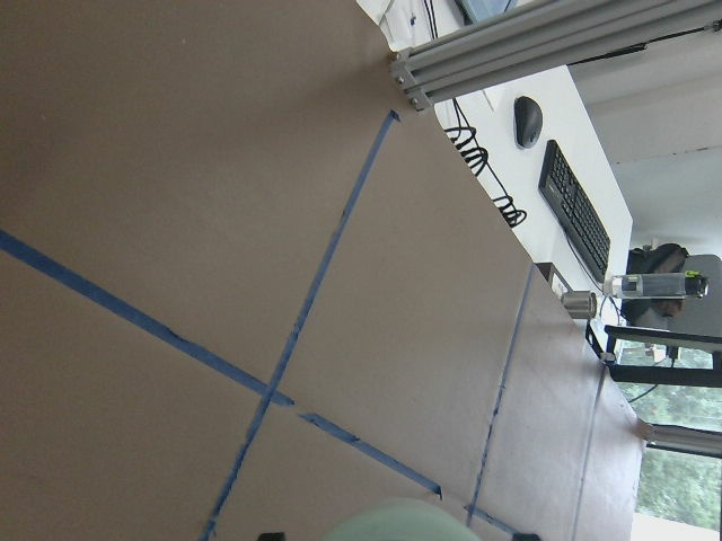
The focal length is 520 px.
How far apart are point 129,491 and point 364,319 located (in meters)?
0.263

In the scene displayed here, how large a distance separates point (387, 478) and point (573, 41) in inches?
18.25

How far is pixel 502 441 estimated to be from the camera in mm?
735

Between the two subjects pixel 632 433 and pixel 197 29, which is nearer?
pixel 197 29

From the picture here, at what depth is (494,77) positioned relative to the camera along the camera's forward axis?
1.794 ft

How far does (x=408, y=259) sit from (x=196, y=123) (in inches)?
11.09

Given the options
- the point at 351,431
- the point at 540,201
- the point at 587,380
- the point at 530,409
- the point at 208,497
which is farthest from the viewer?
the point at 540,201

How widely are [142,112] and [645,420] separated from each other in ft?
4.435

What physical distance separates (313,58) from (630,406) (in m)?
1.080

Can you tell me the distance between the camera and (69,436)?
326 millimetres

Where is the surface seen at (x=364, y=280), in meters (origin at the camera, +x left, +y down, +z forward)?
(-0.004, 0.007, 0.539)

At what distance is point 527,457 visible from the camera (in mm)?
793

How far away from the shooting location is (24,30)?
321mm

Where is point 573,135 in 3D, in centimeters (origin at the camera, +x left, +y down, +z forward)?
(-50.1, -32.6, 124.0)

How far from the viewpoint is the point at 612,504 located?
107.1 cm

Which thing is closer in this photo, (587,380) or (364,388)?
(364,388)

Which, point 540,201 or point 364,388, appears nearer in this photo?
point 364,388

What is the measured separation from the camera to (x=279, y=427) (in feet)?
1.465

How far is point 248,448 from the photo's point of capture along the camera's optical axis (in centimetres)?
42.3

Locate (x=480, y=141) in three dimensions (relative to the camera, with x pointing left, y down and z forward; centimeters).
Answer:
(-20.3, -22.6, 89.8)

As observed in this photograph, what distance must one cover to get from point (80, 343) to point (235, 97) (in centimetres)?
22.7

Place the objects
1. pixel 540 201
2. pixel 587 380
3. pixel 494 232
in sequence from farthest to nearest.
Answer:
1. pixel 540 201
2. pixel 587 380
3. pixel 494 232

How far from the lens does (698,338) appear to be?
0.948m
